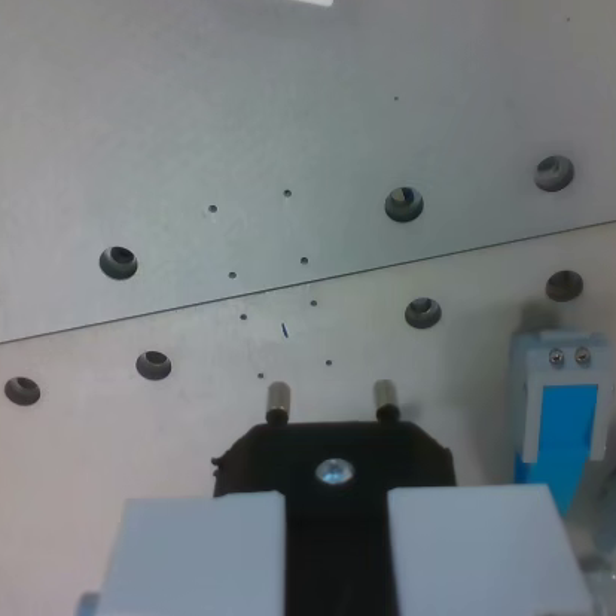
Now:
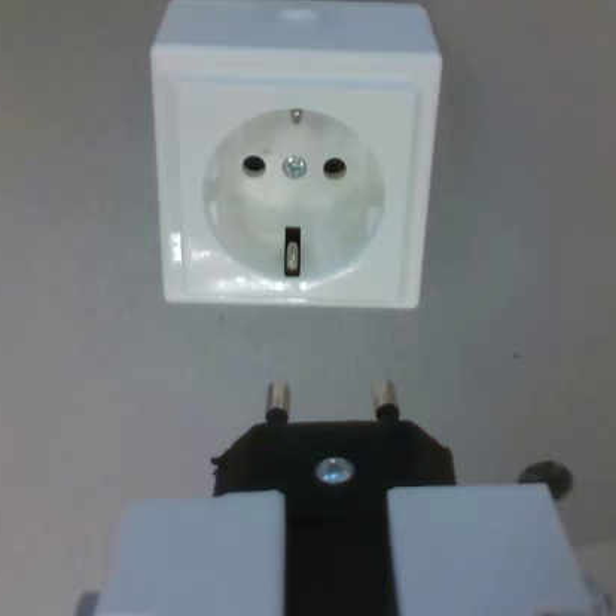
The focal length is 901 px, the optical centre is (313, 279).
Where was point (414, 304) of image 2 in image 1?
[331, 0]
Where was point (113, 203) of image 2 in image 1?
out of view
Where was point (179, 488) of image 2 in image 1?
[150, 171]
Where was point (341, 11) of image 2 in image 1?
out of view
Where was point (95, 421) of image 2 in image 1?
[99, 106]
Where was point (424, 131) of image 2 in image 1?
out of view
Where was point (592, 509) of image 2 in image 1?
[439, 231]
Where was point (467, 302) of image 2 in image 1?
[369, 50]
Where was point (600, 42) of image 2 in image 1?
out of view
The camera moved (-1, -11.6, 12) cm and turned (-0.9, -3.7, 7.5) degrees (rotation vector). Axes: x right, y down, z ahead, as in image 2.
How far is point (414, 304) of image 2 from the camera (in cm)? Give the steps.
Same point in image 1: (331, 0)
Lens distortion: small
With the camera's turn undone = (331, 0) rotated by (0.9, 3.7, -7.5) degrees = (352, -20)
Shift in y = -20 − 304 = -324 px
Pixels from centre = -20 − 279 = -299 px
Depth = (focal length × move down − pixels from centre × move ahead) / shift = (901 × (-11.6) − (-299) × 12) / (-324) = (-10451.6 − (-3588)) / (-324) = -6863.6 / (-324) = 21.2 cm
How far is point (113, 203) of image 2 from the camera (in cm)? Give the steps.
Same point in image 1: out of view, so can't triangulate
Depth by eye ≈ 24.9 cm
